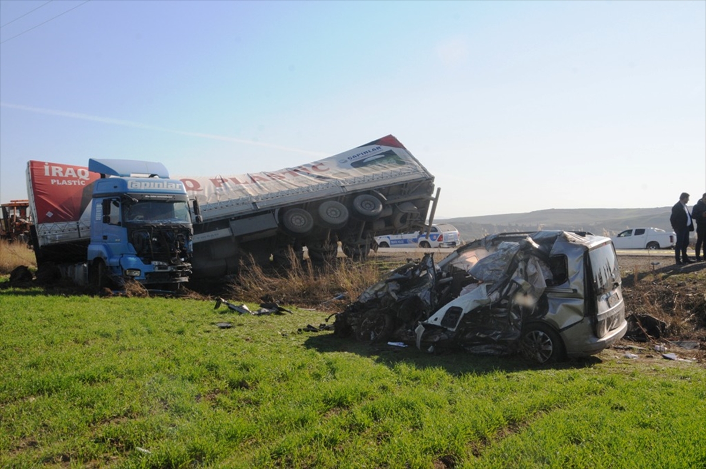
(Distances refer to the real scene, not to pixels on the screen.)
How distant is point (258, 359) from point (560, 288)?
365 cm

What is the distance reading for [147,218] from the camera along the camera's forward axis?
13.6 meters

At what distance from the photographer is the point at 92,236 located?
46.4 feet

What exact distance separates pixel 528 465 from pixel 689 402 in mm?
2298

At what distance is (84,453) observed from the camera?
3879 millimetres

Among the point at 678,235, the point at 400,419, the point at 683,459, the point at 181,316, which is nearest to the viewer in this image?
the point at 683,459

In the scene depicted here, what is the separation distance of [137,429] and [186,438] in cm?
45

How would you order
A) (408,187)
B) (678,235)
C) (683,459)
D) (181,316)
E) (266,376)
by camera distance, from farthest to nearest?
(408,187) > (678,235) > (181,316) > (266,376) > (683,459)

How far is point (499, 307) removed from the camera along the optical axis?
6824mm

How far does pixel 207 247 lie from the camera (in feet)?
54.5

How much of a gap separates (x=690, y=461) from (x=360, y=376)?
9.58 ft

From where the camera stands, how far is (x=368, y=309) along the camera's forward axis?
26.7 feet

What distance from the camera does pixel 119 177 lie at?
13.7 meters

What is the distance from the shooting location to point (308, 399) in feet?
15.8

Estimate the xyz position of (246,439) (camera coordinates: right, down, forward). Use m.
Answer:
(-0.80, 1.54, 4.10)

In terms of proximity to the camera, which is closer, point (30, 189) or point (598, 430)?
point (598, 430)

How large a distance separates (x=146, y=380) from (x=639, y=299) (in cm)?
905

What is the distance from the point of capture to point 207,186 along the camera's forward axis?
56.0ft

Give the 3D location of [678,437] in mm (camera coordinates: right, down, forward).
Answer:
(2386, 1487, 3998)

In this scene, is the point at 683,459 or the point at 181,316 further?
the point at 181,316

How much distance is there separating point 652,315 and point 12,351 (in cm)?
987

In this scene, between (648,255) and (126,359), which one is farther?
(648,255)

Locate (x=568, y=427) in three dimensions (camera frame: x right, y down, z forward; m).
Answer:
(1.65, 1.48, 4.18)
